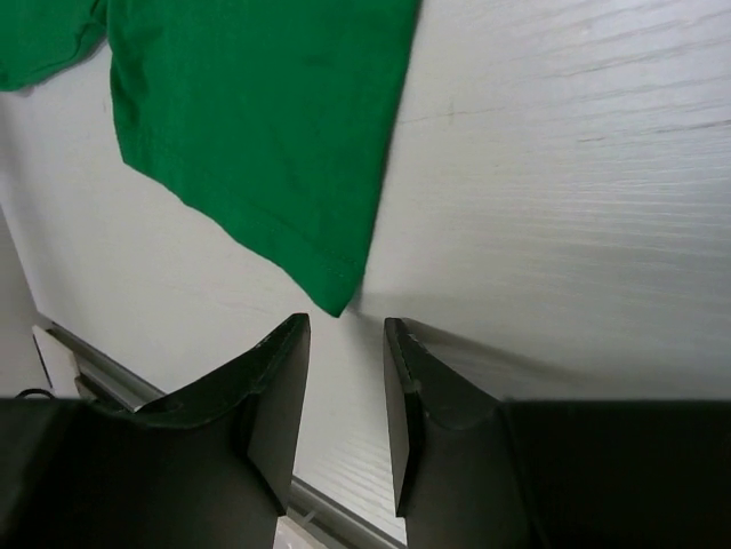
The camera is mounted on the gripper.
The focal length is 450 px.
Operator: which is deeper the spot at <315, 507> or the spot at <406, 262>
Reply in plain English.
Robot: When the spot at <315, 507> and the spot at <406, 262> are compared by camera distance, the farther is the spot at <315, 507>.
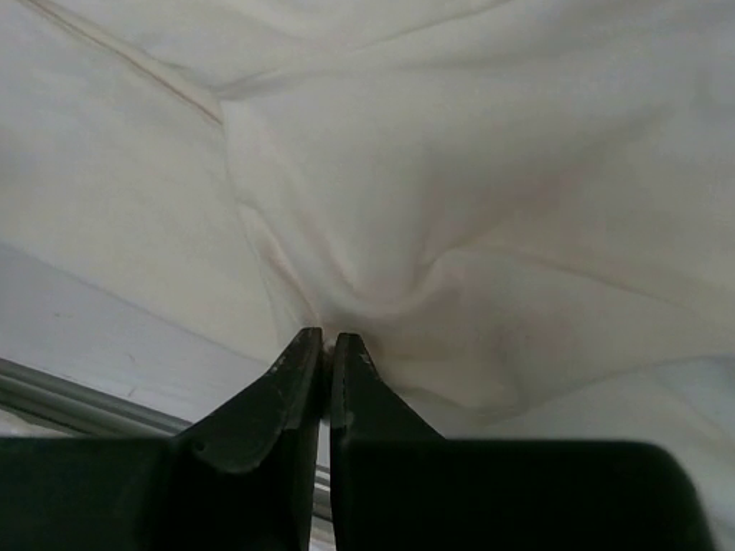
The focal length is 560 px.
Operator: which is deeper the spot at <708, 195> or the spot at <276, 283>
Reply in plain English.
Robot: When the spot at <708, 195> and the spot at <276, 283> are compared by camera distance, the farther is the spot at <276, 283>.
